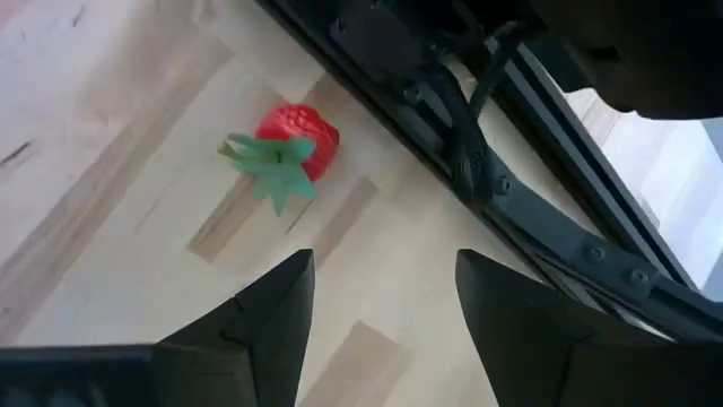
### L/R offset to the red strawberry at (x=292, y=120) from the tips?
3.8cm left

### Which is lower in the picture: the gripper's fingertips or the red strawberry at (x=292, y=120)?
the gripper's fingertips

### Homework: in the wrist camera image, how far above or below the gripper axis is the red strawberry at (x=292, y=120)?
3.4cm up

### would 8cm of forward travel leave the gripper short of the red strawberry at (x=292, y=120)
nope

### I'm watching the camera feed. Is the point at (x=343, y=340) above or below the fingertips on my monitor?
below

